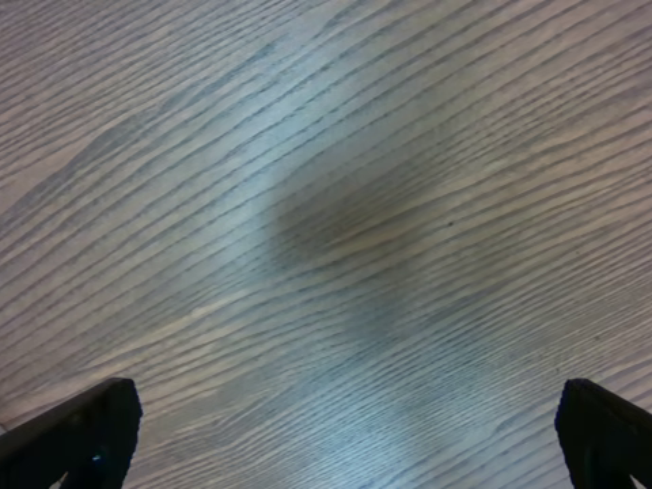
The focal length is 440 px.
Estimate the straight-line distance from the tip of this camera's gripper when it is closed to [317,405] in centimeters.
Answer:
21.3

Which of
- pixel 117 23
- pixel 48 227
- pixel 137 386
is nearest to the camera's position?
pixel 117 23

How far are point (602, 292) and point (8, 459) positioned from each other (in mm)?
312

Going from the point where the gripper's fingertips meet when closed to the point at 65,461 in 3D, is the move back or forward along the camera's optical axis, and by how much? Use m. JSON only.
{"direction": "back", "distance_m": 0.020}

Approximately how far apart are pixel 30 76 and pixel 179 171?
0.320 feet

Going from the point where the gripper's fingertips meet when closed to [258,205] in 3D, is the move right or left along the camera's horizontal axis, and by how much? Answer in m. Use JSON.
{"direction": "left", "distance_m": 0.043}

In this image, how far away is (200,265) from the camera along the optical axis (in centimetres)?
27.6

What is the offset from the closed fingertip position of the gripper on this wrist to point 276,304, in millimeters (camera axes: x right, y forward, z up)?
(-34, 186, -4)

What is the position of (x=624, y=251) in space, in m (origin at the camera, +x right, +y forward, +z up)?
(0.191, 0.274, -0.005)

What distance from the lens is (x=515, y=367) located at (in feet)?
0.950

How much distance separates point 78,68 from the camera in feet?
0.832

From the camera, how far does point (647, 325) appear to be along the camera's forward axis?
284 millimetres

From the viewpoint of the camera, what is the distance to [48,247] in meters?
0.274

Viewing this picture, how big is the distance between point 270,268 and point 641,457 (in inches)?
8.91

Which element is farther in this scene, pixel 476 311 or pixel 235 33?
pixel 476 311

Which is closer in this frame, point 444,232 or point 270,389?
point 444,232

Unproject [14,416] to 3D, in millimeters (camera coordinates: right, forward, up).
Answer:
(-206, 297, -114)

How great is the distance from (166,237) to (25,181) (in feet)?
0.289

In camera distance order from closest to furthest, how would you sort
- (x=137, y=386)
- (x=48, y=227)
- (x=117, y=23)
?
(x=117, y=23), (x=48, y=227), (x=137, y=386)

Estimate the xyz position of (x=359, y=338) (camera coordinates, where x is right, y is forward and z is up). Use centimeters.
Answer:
(2.2, 28.5, -6.1)

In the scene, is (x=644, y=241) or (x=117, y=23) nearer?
(x=117, y=23)

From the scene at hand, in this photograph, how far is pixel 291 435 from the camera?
299 millimetres

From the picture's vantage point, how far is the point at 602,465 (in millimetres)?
79

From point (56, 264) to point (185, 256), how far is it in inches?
3.15

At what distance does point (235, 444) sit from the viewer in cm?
30.0

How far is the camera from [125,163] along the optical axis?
0.866 ft

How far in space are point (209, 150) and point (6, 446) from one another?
0.706ft
